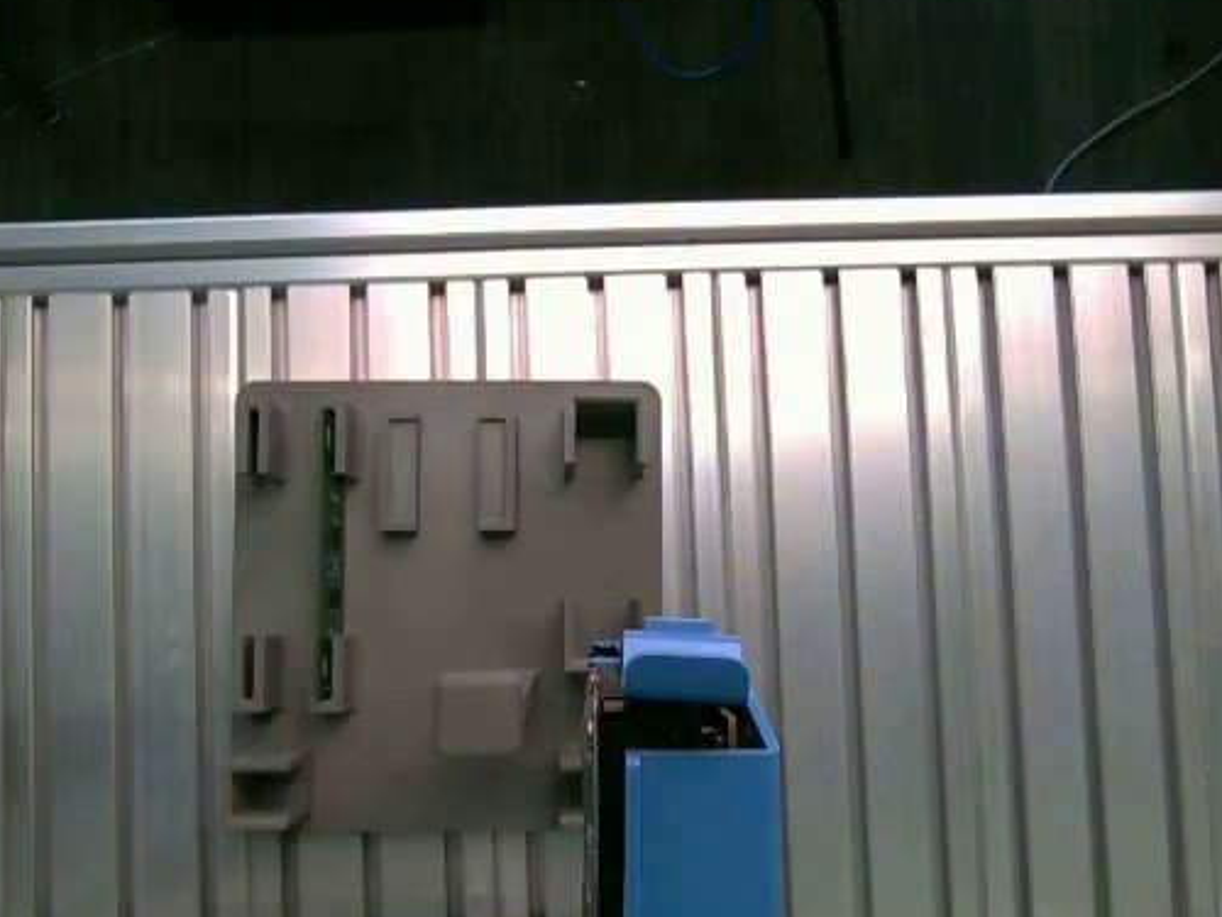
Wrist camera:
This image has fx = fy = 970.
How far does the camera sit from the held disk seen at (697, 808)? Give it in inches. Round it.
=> 5in
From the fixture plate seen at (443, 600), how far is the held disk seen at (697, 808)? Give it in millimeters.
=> 356mm
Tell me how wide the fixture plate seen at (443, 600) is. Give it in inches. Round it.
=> 8in
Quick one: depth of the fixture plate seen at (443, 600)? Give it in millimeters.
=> 465mm
